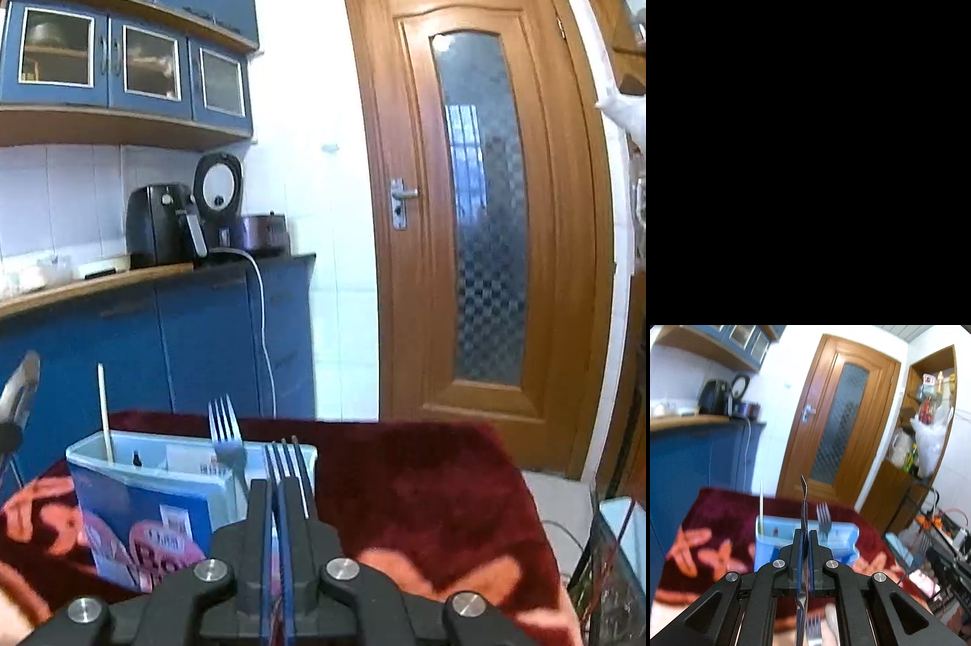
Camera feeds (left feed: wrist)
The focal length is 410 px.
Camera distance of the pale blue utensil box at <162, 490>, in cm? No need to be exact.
21
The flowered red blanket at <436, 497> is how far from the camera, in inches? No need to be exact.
14
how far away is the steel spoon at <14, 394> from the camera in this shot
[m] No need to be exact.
0.18
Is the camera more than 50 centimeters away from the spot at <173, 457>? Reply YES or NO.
NO
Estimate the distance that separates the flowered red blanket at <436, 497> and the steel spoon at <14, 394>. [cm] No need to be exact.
37
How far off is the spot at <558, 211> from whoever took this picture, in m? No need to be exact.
1.16
